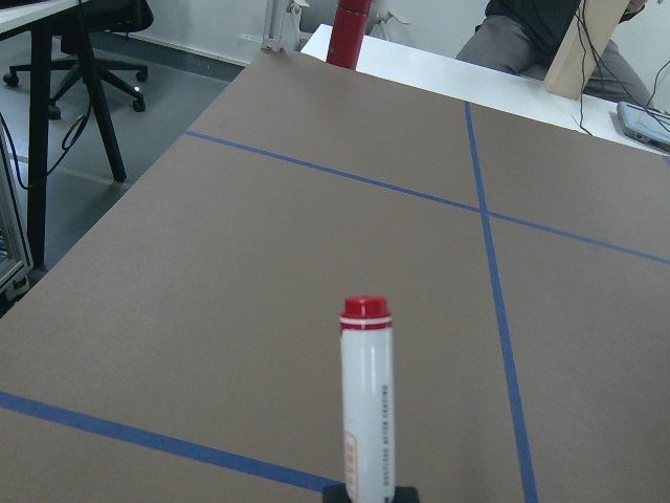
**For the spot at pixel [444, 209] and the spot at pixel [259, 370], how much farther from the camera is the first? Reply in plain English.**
From the camera, the spot at pixel [444, 209] is more distant than the spot at pixel [259, 370] by 242 mm.

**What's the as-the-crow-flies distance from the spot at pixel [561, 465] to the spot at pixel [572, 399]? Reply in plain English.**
The straight-line distance between the spot at pixel [561, 465] and the spot at pixel [572, 399] is 71 mm.

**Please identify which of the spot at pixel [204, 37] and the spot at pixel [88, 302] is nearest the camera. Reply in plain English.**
Depth-wise, of the spot at pixel [204, 37] and the spot at pixel [88, 302], the nearer is the spot at pixel [88, 302].

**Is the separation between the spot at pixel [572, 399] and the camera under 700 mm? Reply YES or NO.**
YES

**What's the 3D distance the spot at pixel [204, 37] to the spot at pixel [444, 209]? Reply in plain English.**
The distance of the spot at pixel [204, 37] from the spot at pixel [444, 209] is about 2613 mm.

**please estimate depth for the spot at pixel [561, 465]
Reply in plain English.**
Along the camera's viewing axis, the spot at pixel [561, 465] is 368 mm out.

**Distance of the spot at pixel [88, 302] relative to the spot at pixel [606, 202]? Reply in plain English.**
The spot at pixel [88, 302] lies at a distance from the spot at pixel [606, 202] of about 703 mm.

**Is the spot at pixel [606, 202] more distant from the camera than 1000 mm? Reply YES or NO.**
NO

